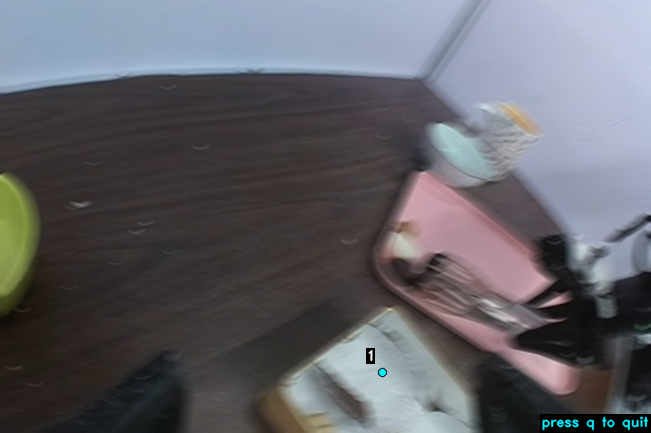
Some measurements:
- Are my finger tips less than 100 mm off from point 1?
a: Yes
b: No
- b
